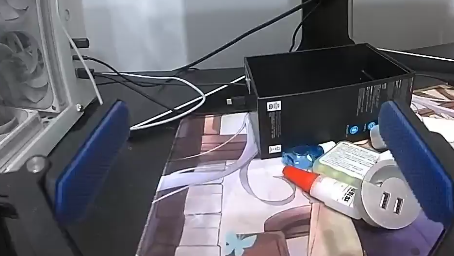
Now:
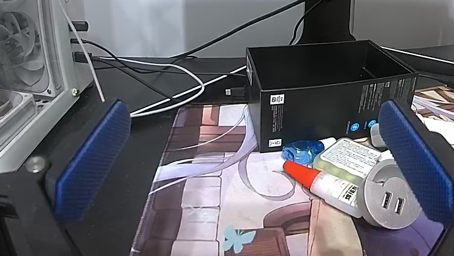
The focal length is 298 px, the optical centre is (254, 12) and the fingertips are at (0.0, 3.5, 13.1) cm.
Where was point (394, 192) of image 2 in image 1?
[392, 192]
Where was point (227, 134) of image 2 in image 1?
[228, 142]
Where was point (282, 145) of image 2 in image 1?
[282, 150]
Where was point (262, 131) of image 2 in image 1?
[262, 138]
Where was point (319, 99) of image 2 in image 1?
[317, 104]
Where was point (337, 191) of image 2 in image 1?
[336, 193]
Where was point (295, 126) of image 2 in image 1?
[294, 131]
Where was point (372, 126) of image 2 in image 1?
[371, 128]
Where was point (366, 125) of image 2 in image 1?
[366, 127]
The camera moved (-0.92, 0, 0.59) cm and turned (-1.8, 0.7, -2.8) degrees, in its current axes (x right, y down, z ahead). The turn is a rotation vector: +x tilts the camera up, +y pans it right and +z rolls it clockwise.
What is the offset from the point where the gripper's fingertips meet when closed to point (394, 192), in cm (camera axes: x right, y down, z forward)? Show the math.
Same point in image 1: (392, 192)
Lens distortion: too large to triangulate
Depth by eye: about 17.8 cm
Right of the camera: about 10.6 cm
Down from the camera: about 13.6 cm
Offset = (right, down, depth) - fingertips = (10.6, 13.6, 17.8) - (0.0, 3.5, 13.1) = (10.6, 10.1, 4.7) cm
If I closed now, would that point be between the fingertips? no
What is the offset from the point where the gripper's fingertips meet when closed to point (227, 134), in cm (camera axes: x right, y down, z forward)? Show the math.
Same point in image 1: (228, 142)
Lens distortion: too large to triangulate
Depth by eye: about 30.9 cm
Right of the camera: about -3.0 cm
Down from the camera: about 13.4 cm
Offset = (right, down, depth) - fingertips = (-3.0, 13.4, 30.9) - (0.0, 3.5, 13.1) = (-3.0, 9.9, 17.8) cm
If I closed now, would that point be between the fingertips? no
